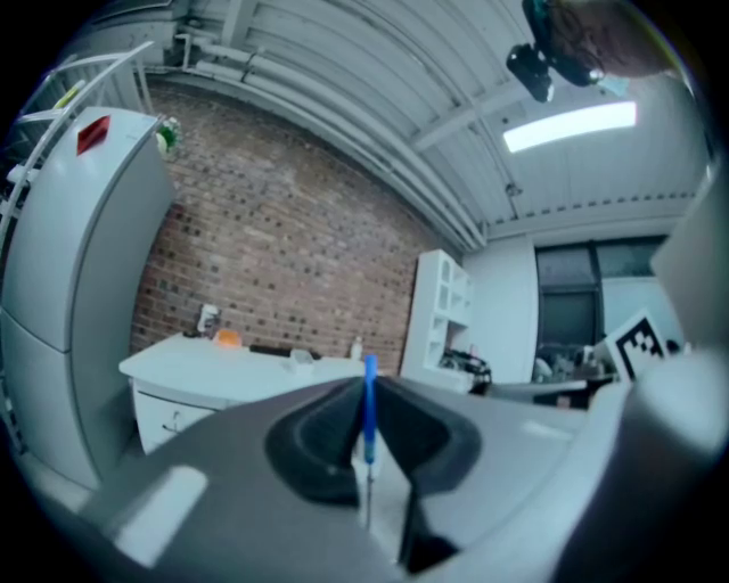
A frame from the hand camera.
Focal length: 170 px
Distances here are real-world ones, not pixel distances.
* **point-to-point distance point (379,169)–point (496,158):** 1.31 m
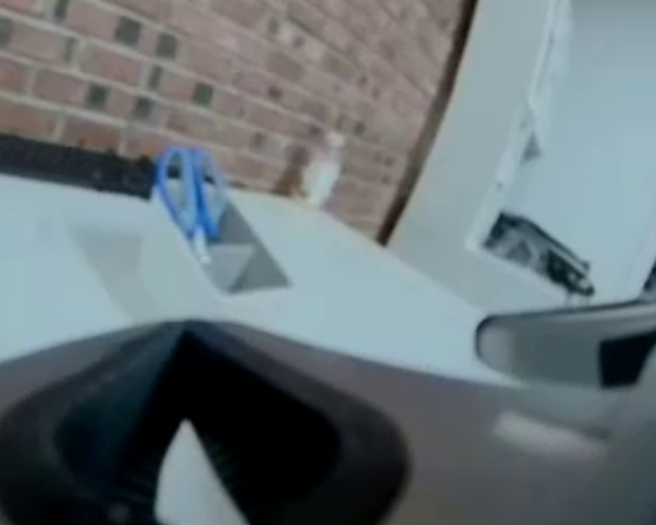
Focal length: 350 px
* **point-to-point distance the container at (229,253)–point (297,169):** 0.62 m
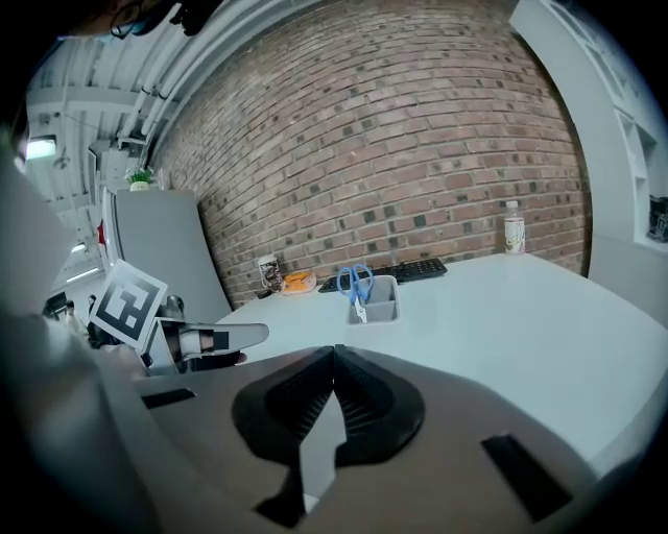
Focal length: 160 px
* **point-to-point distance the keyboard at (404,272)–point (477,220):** 0.35 m
